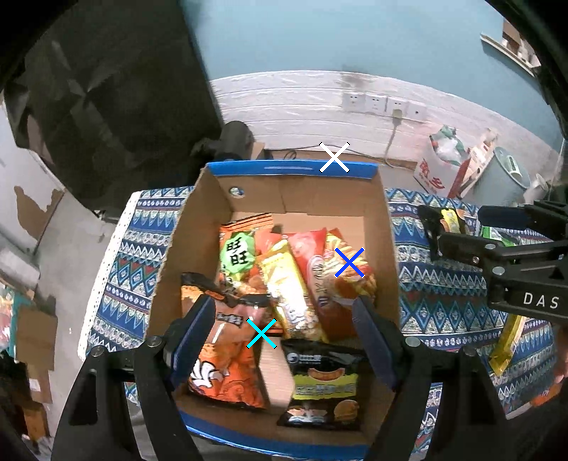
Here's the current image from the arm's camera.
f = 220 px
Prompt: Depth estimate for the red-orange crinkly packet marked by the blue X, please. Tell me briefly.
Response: It's about 22.3cm away.

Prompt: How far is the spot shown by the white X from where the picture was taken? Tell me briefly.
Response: Roughly 91.0cm.

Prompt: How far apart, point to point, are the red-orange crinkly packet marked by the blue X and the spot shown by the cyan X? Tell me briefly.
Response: Roughly 14.1cm in a straight line.

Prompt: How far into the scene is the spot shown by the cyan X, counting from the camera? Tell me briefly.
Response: It's roughly 25.9cm from the lens.

